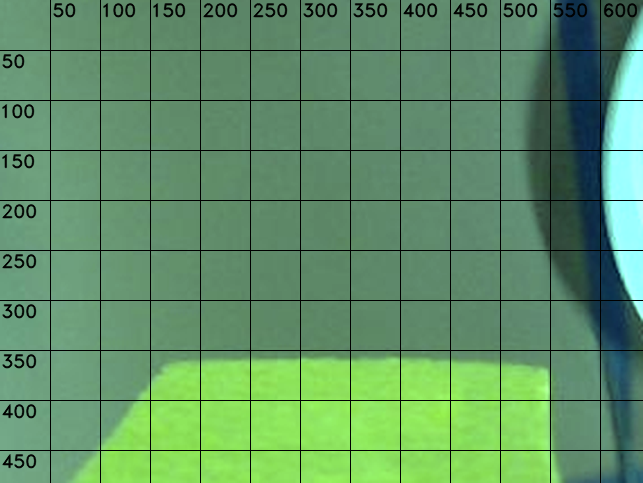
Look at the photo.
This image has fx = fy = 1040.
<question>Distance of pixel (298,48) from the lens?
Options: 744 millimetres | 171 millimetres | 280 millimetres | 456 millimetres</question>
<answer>280 millimetres</answer>
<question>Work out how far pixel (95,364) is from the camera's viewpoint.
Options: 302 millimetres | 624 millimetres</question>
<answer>302 millimetres</answer>
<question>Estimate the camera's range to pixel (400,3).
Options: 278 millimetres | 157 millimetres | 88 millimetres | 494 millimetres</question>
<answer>278 millimetres</answer>
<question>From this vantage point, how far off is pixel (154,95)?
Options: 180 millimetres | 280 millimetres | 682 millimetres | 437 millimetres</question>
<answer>280 millimetres</answer>
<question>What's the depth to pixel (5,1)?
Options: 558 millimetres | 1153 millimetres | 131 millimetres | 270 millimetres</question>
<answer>270 millimetres</answer>
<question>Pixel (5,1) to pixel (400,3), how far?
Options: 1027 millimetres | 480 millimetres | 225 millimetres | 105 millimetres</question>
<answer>105 millimetres</answer>
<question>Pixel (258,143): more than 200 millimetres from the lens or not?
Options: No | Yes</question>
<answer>Yes</answer>
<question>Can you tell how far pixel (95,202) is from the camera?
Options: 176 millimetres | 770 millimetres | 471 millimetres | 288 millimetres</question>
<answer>288 millimetres</answer>
